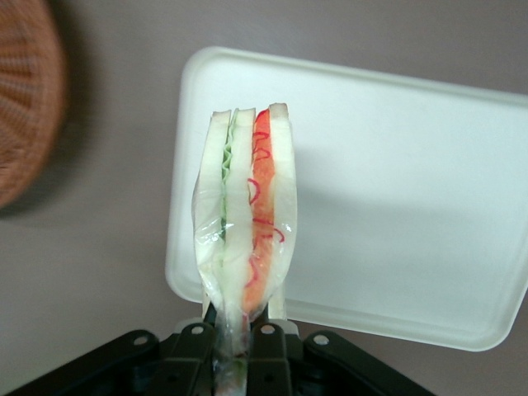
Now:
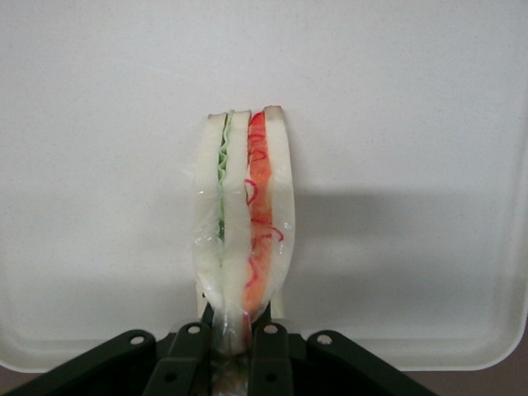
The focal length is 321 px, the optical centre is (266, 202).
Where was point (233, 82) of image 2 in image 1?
[365, 148]
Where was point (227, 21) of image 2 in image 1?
[370, 113]
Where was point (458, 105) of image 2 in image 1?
[499, 186]
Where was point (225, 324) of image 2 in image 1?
moved
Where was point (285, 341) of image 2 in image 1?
on the gripper
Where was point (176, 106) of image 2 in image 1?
[327, 156]
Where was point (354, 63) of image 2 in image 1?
[441, 151]
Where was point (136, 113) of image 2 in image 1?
[301, 156]
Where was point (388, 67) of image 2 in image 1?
[461, 156]
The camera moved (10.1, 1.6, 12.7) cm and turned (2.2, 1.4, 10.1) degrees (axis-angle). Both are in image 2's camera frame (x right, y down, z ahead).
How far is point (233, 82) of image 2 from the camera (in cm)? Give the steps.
In image 1: (365, 148)
Lens distortion: small
Without the rotation = (365, 148) rotated by (-2.2, -1.4, -10.1) degrees = (346, 145)
Parallax in x = 346 - 233 = 113 px
Pixels from centre = 346 - 266 = 80 px
Depth = (focal length * move right - pixels from centre * move ahead) / parallax = (321 * 10.1 - 80 * 12.7) / 113 = (3242.1 - 1016) / 113 = 2226.1 / 113 = 19.7 cm
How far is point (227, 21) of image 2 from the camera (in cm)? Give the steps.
In image 1: (370, 113)
Lens distortion: small
Without the rotation = (370, 113) rotated by (-2.2, -1.4, -10.1) degrees = (345, 111)
Parallax in x = 345 - 227 = 118 px
Pixels from centre = 345 - 266 = 79 px
Depth = (focal length * move right - pixels from centre * move ahead) / parallax = (321 * 10.1 - 79 * 12.7) / 118 = (3242.1 - 1003.3) / 118 = 2238.8 / 118 = 19.0 cm
